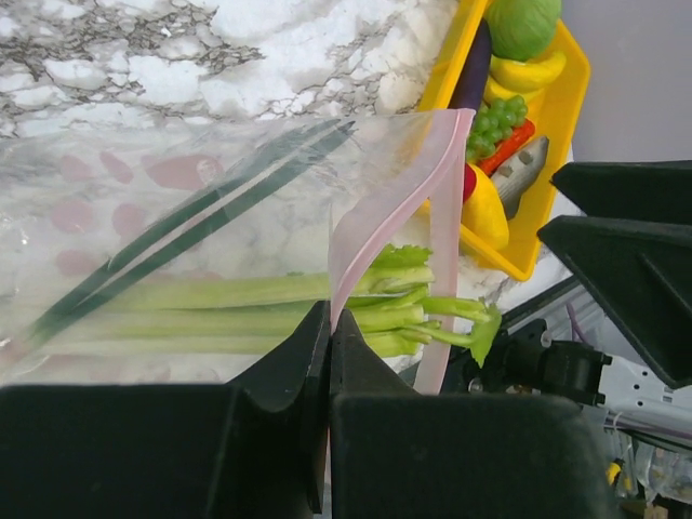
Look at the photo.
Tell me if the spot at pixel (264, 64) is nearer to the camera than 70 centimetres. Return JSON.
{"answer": true}
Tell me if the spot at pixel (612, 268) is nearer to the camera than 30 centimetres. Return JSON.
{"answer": true}
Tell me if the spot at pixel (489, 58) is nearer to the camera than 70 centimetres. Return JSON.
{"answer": true}
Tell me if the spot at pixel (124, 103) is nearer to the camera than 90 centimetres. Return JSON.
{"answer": true}
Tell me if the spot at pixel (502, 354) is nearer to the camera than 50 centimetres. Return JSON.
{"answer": false}
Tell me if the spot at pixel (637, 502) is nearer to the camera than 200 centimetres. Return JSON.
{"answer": true}
